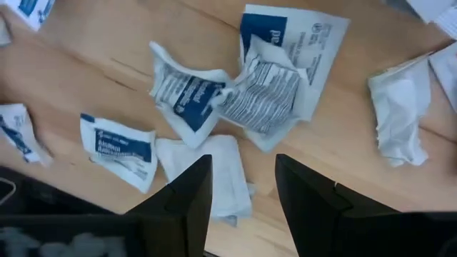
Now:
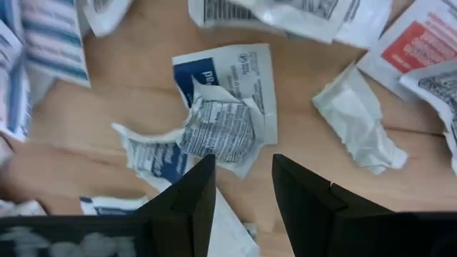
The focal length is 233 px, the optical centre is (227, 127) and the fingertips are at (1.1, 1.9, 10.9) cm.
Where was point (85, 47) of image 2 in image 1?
out of view
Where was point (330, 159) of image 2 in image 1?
[355, 143]
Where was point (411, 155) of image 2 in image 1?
[430, 158]
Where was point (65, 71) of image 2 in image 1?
out of view
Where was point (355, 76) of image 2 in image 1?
[422, 68]
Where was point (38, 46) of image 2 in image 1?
out of view
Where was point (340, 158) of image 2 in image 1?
[366, 144]
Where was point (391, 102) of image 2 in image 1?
[440, 103]
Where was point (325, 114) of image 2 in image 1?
[374, 97]
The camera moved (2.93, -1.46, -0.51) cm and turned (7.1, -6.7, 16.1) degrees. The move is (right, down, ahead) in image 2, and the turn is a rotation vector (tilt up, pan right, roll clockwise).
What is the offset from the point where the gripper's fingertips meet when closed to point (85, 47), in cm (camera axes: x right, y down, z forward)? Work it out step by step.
In image 1: out of view, so can't triangulate
Depth ≈ 10.5 cm
Right of the camera = (x - centre x) × depth / focal length = (85 - 227) × 10.5 / 233 = -6.4 cm
Down from the camera = (y - centre y) × depth / focal length = (47 - 127) × 10.5 / 233 = -3.6 cm
From the fingertips = (right, down, depth) - fingertips = (-6.4, -3.6, 10.5) - (1.1, 1.9, 10.9) = (-7.5, -5.5, -0.4) cm
If I closed now, would that point be between the fingertips? no
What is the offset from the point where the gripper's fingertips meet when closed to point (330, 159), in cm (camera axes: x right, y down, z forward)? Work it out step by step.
In image 1: (355, 143)
Lens distortion: small
Without the rotation = (355, 143) rotated by (-7.1, 6.7, -16.1) degrees = (397, 131)
Parallax in x = 397 - 330 = 67 px
Pixels from centre = 397 - 227 = 170 px
Depth = (focal length × move right - pixels from centre × move ahead) / parallax = (233 × 2.93 - 170 × (-0.51)) / 67 = (682.69 - (-86.7)) / 67 = 769.39 / 67 = 11.5 cm
Right of the camera = (x - centre x) × depth / focal length = (330 - 227) × 11.5 / 233 = 5.1 cm
Down from the camera = (y - centre y) × depth / focal length = (159 - 127) × 11.5 / 233 = 1.6 cm
From the fingertips = (right, down, depth) - fingertips = (5.1, 1.6, 11.5) - (1.1, 1.9, 10.9) = (4.0, -0.3, 0.6) cm
If I closed now, would that point be between the fingertips? maybe
